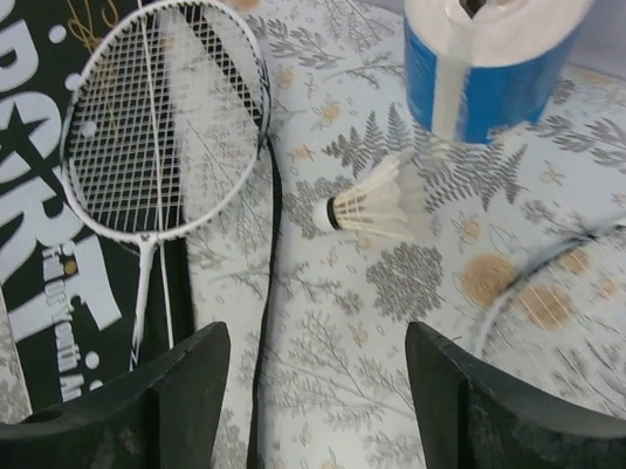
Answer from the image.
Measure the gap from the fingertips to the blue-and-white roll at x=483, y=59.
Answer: 0.21 m
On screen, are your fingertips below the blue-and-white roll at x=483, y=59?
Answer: yes
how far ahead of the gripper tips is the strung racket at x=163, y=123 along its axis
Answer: 0.30 m
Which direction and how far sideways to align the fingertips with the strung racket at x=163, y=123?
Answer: 0.14 m left
